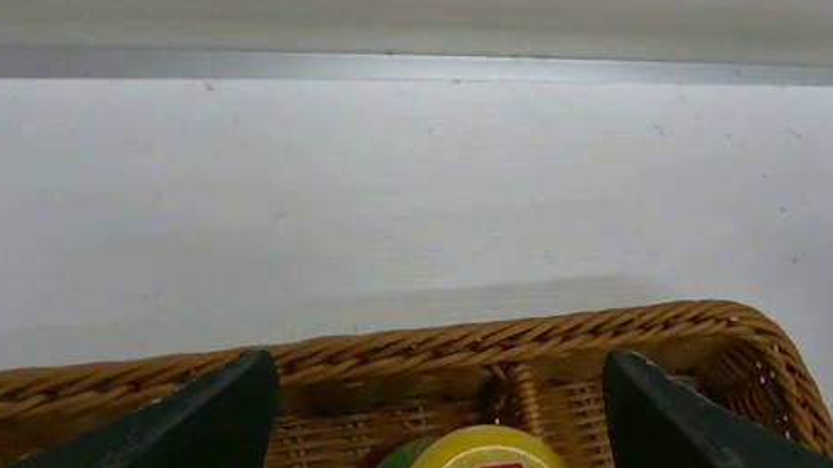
<question>In 3D, how far are the fingertips from the wicker tray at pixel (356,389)? Use cm. Roughly is fine.</question>
<answer>approx. 13 centimetres</answer>
